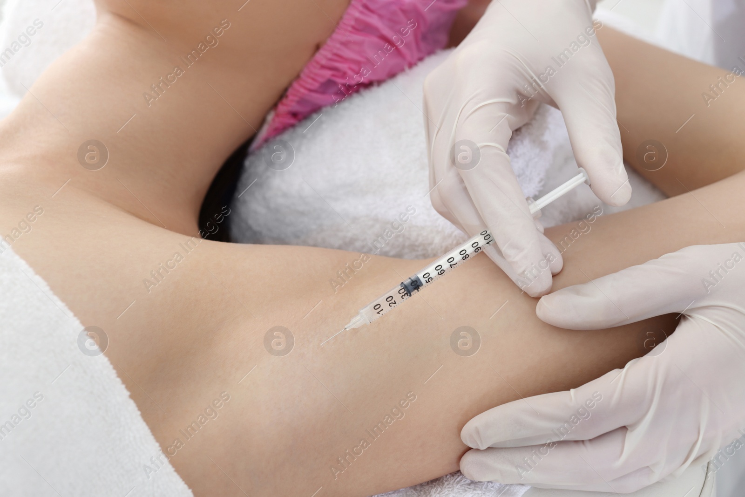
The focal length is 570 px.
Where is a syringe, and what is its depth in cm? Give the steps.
Position in the image: (449, 262)
Edge pixels: (321, 344), (585, 174)
Size in the image = √((585 - 321)² + (344 - 174)²) = 314 px
Actual size ≈ 14.0 cm
Depth = focal length × actual size / size in the image = 570 × 14.0 / 314 = 25.4 cm
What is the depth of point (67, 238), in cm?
22.7
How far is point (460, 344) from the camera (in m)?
0.248
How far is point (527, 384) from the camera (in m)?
0.248
